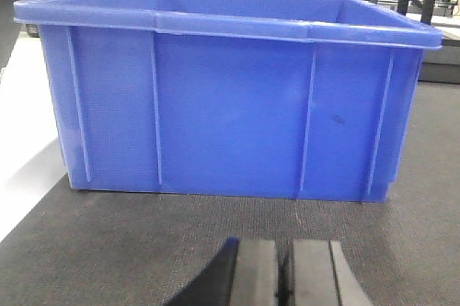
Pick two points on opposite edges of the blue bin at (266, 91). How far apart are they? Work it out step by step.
Real span ≈ 32.1 cm
Opposite edges: (49, 82), (413, 98)
Span in pixels = √((413 - 49)² + (98 - 82)²) = 364 px
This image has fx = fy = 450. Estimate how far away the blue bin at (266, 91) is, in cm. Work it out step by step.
Distance = focal length · real span / span in pixels = 450 · 32.1 / 364 = 39.7 cm
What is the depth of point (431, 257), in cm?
38.3
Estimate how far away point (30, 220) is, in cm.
39.4
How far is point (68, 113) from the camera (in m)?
0.405
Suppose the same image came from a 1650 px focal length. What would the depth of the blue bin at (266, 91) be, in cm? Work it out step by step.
Distance = focal length · real span / span in pixels = 1650 · 32.1 / 364 = 145.5 cm
